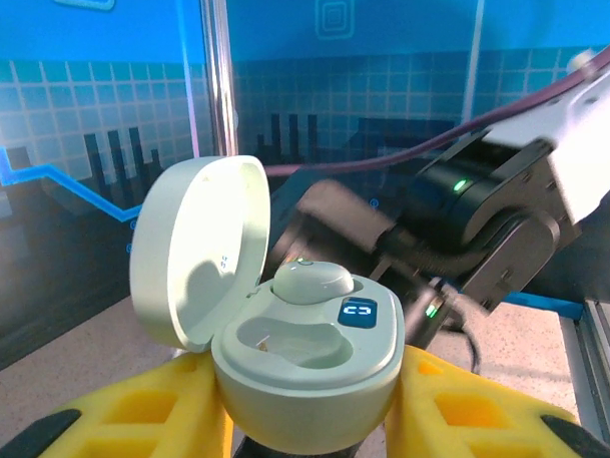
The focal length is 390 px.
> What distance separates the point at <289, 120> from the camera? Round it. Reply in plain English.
Looks like 81 cm.
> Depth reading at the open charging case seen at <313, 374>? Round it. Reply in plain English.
Close to 7 cm.
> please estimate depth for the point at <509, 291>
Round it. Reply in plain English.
I'd say 20 cm.
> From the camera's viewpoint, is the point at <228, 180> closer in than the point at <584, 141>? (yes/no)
yes
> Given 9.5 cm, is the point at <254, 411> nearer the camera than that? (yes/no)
yes
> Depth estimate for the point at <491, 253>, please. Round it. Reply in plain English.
Close to 19 cm.
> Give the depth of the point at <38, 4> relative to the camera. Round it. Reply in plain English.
That's 52 cm.
